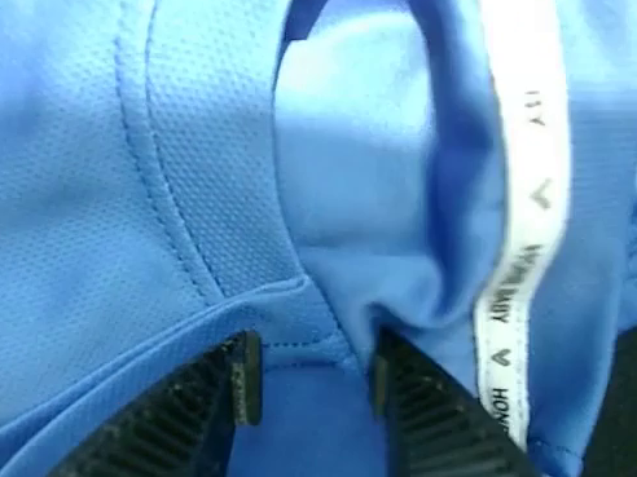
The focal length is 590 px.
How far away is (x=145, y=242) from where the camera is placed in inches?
4.68

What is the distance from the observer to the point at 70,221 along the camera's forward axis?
119 millimetres

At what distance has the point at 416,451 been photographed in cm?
9.3

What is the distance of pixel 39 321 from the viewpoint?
0.388 feet

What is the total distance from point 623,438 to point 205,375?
0.387 ft

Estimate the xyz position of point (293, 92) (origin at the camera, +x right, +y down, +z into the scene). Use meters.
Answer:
(-0.005, -0.026, 0.106)

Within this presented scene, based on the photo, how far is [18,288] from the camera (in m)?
0.119

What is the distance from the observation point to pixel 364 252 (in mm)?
120

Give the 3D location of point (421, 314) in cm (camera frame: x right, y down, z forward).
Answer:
(2.1, 1.6, 12.2)

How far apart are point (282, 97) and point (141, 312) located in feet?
0.174

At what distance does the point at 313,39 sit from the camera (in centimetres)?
10.8

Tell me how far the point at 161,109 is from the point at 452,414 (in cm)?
7.5

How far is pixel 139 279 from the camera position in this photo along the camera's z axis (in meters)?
0.119

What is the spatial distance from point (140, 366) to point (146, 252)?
0.025m

